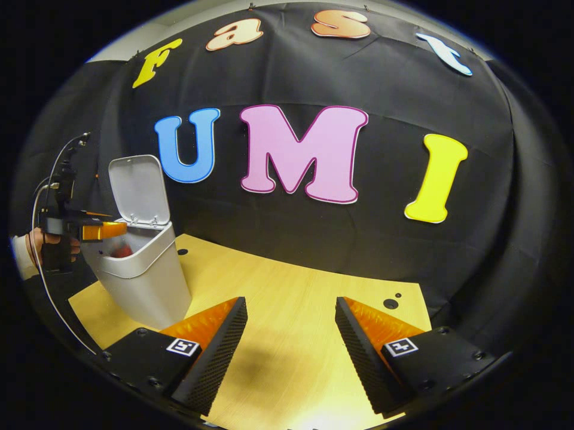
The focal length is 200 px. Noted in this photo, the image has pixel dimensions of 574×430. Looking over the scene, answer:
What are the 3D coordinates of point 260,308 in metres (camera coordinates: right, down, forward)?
(-0.078, 0.312, 0.498)

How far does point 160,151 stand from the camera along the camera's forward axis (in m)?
0.61

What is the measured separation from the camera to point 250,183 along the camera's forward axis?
587mm

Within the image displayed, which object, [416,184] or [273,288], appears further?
[273,288]

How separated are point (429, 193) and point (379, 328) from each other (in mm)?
503

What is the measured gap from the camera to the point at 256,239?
709 millimetres

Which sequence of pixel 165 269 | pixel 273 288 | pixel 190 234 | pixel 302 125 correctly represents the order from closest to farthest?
pixel 165 269 < pixel 302 125 < pixel 273 288 < pixel 190 234

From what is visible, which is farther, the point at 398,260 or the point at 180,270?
the point at 398,260

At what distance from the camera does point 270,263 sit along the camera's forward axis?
2.426ft

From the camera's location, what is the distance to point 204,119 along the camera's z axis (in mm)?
509

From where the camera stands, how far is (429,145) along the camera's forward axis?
36.6 cm

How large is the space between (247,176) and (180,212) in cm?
42.3

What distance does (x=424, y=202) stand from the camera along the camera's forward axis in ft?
1.45

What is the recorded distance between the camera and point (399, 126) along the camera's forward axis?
37.6 centimetres

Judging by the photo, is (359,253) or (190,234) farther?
(190,234)

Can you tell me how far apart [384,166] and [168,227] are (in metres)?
0.55

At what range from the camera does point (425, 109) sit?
32.6cm

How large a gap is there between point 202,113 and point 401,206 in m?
0.69

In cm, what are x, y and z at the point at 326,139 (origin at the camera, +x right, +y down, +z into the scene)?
(10.3, -22.2, 45.2)

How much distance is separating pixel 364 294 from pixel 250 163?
615 millimetres

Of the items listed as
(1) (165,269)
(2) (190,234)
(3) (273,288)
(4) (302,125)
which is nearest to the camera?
(1) (165,269)

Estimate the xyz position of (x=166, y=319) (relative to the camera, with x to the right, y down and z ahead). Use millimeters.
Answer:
(-294, 286, 330)

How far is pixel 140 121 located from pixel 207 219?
638 millimetres
